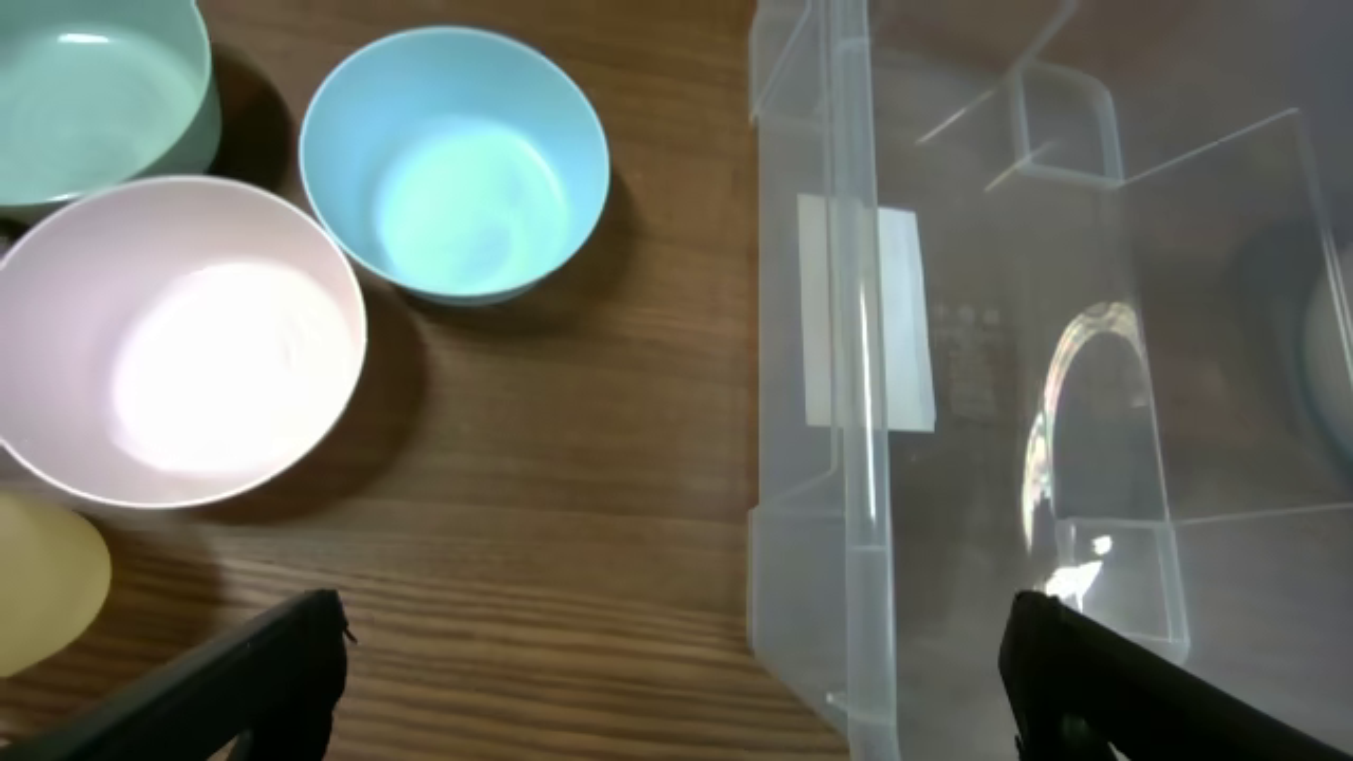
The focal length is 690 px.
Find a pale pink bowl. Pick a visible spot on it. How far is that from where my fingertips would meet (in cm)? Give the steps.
Where the fingertips would meet: at (672, 625), depth ~ 9.5 cm
Pale pink bowl: at (172, 337), depth ~ 27.1 cm
Forward = object depth - fingertip depth = 27.1 - 9.5 = 17.6 cm
Right of the fingertips ~ -20.2 cm
Down from the fingertips ~ -5.2 cm
Straight-line distance = sqrt(forward**2 + right**2 + down**2) = sqrt(17.6**2 + (-20.2)**2 + (-5.2)**2) = 27.3 cm
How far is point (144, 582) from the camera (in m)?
0.255
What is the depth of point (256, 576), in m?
0.264
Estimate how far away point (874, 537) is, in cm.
18.7
